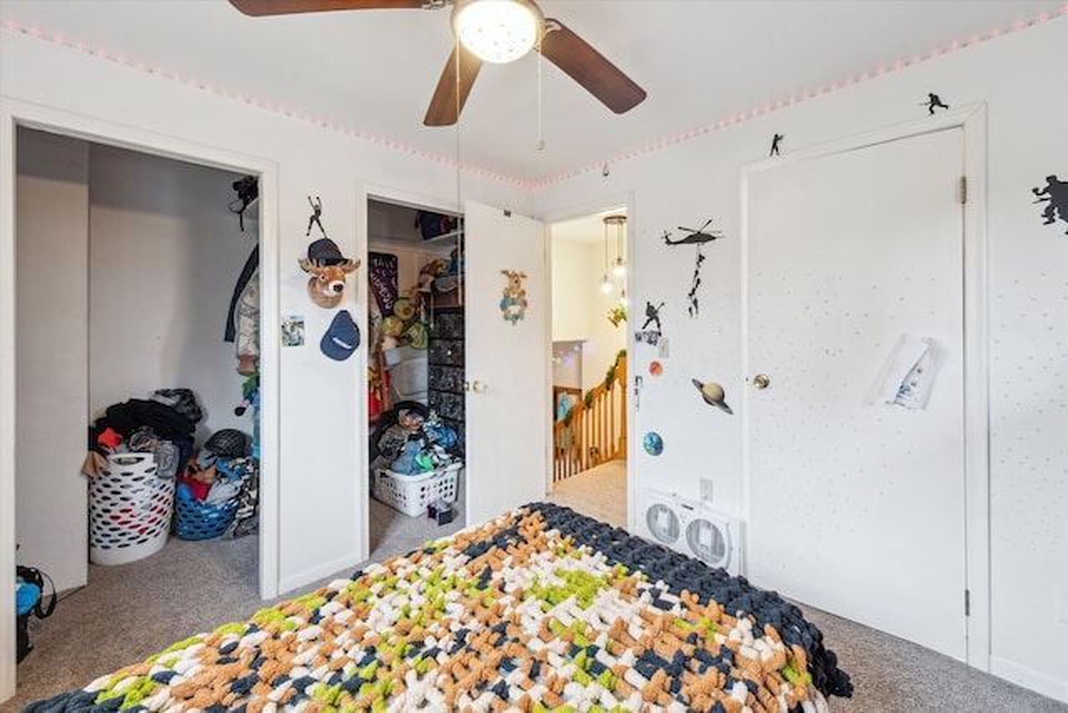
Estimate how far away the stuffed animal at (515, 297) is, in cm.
302.7
